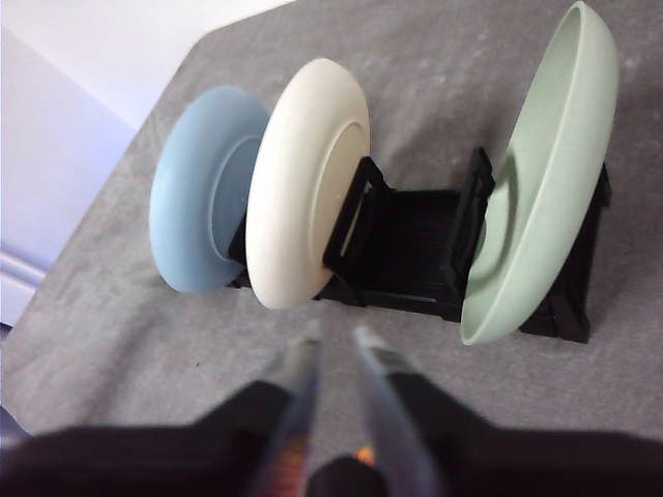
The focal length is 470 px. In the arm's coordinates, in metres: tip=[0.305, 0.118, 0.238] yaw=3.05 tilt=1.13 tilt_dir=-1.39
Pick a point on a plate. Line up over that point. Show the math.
Plate: at (316, 139)
Going straight down, the gripper lands at: (516, 495)
Gap right in the picture ≈ -0.045 m
Gap up in the picture ≈ 0.177 m
Picture right, in the arm's axes = (cos(yaw), sin(yaw)) = (cos(3.05), sin(3.05)) = (-0.996, 0.091)
Picture up, in the arm's axes = (-sin(yaw), cos(yaw)) = (-0.091, -0.996)
Move = gap right * picture right + gap up * picture up = -0.045 * (-0.996, 0.091) + 0.177 * (-0.091, -0.996) = (0.029, -0.180) m
New position = tip + move = (0.305, 0.118) + (0.029, -0.180) = (0.334, -0.062) m
Distance to move = sqrt(0.029^2 + (-0.180)^2) = 0.182 m
Lined up already (within 0.02 m)? 0.182 >= 0.02, so no
